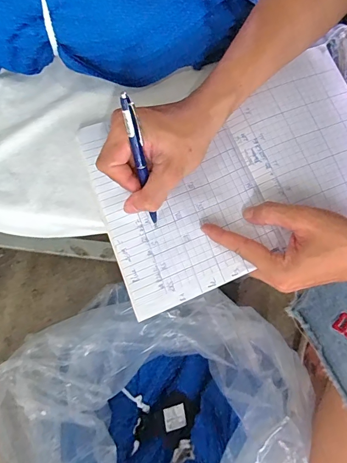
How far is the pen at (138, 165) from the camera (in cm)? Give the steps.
Edge pixels: (124, 92), (154, 223)
Real size across the line of sight ~ 12.0 cm
Size in the image = sqrt((154 - 124)**2 + (223 - 92)**2) = 134 px
Focal length ~ 370 px
Distance from the camera = focal length * real size / size in the image = 370 * 12.0 / 134 = 33.1 cm
